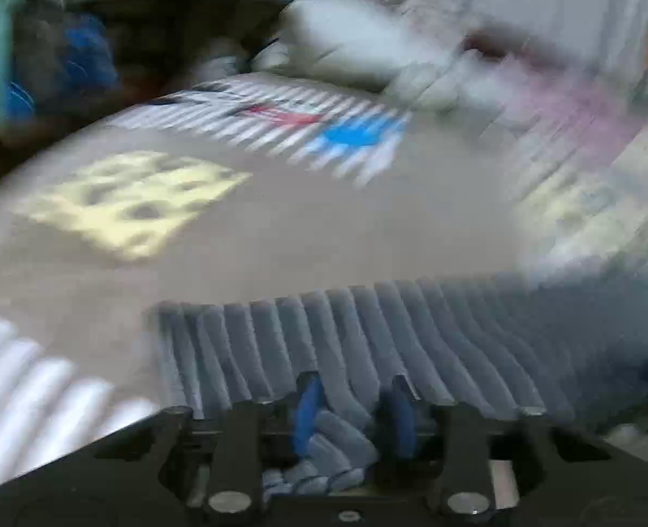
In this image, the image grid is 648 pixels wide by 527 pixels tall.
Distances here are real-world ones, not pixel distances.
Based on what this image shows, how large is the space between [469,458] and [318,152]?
1.371ft

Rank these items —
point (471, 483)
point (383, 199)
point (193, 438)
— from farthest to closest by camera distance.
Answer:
point (383, 199) → point (193, 438) → point (471, 483)

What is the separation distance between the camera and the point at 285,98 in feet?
2.211

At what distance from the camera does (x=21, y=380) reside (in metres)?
0.143

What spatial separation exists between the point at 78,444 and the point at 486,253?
31.5 cm

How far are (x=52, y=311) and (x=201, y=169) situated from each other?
21.3cm

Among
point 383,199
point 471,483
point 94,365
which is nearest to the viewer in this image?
point 471,483

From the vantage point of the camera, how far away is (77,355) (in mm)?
164

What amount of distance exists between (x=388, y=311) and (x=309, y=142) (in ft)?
1.057

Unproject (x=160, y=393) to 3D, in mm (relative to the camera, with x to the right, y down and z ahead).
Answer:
(-71, 54, 156)

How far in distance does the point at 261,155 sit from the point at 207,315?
0.265 metres

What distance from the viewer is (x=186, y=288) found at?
0.217 metres

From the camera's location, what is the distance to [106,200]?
28.6cm

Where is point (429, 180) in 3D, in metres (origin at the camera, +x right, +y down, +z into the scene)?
(0.120, -0.097, 0.446)

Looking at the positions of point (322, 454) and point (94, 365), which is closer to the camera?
point (322, 454)

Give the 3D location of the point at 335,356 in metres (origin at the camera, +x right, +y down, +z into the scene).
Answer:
(0.005, 0.042, 0.180)

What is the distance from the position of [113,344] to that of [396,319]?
0.476ft

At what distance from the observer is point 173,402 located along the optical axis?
0.497 feet

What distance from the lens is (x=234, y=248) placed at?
10.19 inches

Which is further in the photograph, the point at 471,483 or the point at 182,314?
the point at 182,314

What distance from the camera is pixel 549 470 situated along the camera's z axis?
0.195 feet

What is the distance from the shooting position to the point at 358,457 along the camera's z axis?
13.9 cm

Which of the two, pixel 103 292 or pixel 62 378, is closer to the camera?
pixel 62 378
